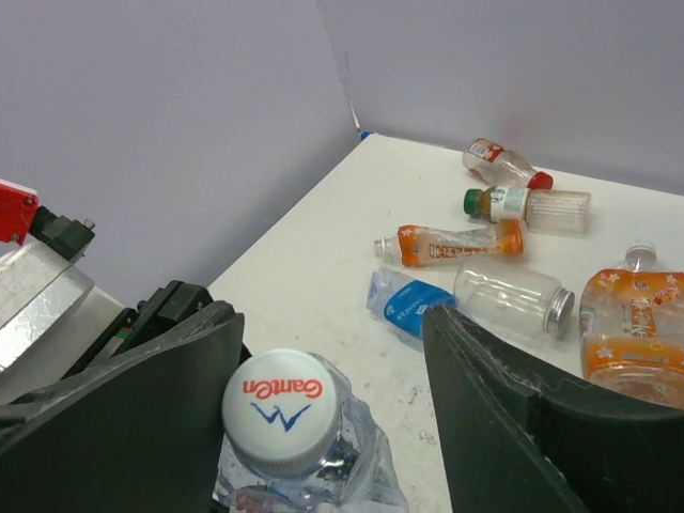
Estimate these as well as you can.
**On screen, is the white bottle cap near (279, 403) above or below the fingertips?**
The white bottle cap near (279, 403) appears below the fingertips in the image.

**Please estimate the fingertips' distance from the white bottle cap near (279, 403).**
My estimate: 1.5 in.

